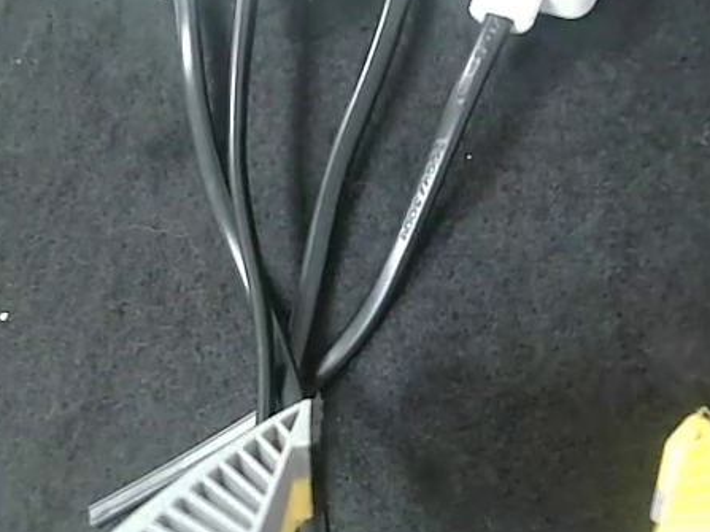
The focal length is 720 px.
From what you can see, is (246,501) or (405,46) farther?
(405,46)

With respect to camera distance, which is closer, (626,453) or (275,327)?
(626,453)

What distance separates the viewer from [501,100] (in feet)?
0.485

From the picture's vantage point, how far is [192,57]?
0.163m

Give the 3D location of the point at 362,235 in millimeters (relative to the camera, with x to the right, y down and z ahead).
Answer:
(2, -6, 153)

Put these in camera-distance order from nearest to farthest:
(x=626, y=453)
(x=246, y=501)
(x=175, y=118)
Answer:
1. (x=246, y=501)
2. (x=626, y=453)
3. (x=175, y=118)

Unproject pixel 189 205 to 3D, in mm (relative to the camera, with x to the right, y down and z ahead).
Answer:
(-38, -14, 167)

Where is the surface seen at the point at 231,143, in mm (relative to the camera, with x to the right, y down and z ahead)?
(-26, -26, 154)

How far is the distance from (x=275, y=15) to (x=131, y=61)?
0.038 m

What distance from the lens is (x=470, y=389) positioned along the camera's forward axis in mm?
141

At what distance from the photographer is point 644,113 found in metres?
0.139

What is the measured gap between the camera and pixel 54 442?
0.168 metres

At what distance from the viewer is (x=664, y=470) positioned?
0.365 ft

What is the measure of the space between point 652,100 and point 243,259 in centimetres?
8.7

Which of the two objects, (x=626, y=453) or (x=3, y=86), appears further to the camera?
(x=3, y=86)

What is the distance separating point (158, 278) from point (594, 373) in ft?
0.319

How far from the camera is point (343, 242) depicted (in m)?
0.154

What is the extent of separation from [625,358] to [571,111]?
4.9cm

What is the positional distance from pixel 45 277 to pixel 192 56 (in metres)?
0.064

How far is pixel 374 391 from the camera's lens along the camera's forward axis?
147mm

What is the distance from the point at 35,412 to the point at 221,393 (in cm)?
4.9

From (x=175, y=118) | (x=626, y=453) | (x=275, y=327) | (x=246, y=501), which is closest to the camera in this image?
(x=246, y=501)

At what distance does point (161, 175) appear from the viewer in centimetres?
17.1
